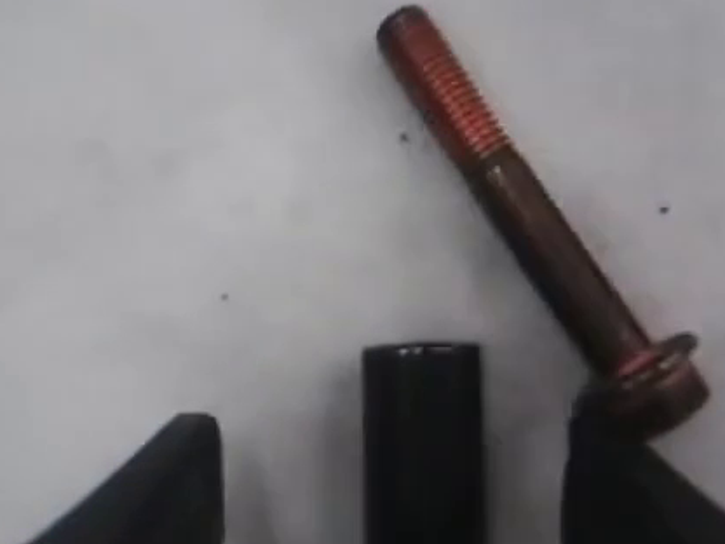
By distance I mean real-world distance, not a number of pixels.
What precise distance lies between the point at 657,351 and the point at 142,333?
0.08 metres

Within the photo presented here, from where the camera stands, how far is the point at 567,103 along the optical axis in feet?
0.46

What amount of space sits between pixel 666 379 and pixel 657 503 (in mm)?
34

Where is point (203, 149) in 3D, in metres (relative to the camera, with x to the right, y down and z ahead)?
(-0.026, -0.020, 0.141)

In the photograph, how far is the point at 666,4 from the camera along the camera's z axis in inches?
5.54

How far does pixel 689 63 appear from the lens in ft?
0.46

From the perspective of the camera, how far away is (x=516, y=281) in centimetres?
13.9

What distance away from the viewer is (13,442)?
0.455 feet

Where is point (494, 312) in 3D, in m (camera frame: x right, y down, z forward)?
(0.021, 0.007, 0.139)

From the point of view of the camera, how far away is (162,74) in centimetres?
14.2

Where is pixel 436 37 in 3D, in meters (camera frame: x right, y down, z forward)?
(0.011, -0.036, 0.131)

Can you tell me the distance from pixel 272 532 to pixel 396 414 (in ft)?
0.10

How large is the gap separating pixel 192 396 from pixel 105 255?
27 millimetres

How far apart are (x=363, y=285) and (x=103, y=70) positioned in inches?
2.18

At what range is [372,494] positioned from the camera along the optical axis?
12.5 cm

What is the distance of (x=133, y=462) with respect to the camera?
0.10 metres

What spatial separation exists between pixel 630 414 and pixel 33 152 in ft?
0.33

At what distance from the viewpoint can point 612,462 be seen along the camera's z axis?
0.10 m
